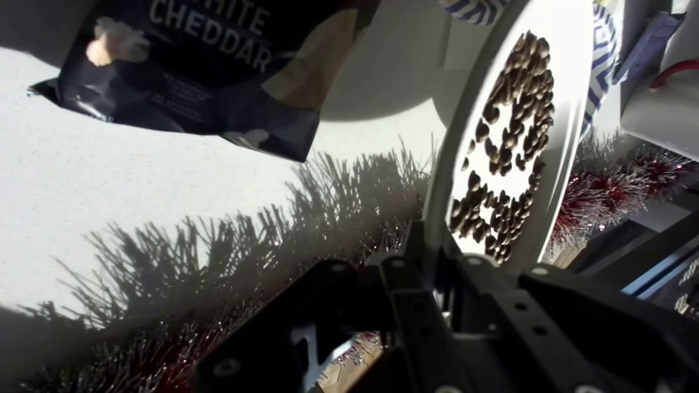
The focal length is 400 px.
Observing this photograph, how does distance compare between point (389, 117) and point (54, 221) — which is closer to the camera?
point (54, 221)

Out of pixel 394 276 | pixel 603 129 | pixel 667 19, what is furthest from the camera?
pixel 603 129

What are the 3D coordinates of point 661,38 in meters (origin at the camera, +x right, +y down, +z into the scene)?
(0.314, -0.163, 0.407)

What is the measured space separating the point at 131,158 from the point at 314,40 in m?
0.11

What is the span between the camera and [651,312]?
10.2cm

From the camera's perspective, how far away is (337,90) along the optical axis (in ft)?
0.79

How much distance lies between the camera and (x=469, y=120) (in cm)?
14.0

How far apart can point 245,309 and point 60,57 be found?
7.17 inches

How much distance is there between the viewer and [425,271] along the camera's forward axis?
14.3cm

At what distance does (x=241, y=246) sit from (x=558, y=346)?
20.8 centimetres

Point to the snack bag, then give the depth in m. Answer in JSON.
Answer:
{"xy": [202, 82], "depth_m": 0.147}

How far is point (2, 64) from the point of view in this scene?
150 millimetres

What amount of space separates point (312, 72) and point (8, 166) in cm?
13.2

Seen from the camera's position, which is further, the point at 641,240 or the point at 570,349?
the point at 641,240

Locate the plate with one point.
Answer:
(570,109)

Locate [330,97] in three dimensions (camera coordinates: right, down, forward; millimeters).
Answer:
(-14, -61, 240)

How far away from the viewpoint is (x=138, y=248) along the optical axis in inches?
8.56

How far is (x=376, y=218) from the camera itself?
1.039ft

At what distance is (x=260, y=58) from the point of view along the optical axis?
0.15 metres
